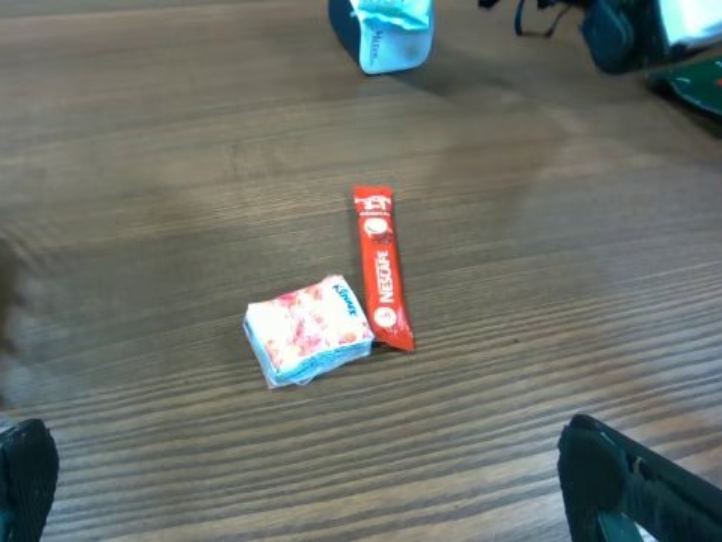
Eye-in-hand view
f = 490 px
Is the target, the red-and-white packet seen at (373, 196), left or right of where the fingers are? Use a full sentence. Relative to my fingers, the red-and-white packet is on my right.
From the fingertips, how far forward (along the gripper axis) is the package seen at (306, 328)? Use a full sentence. Measured along the approach axis, the fingertips are short of the package seen at (306, 328) by 19 centimetres.
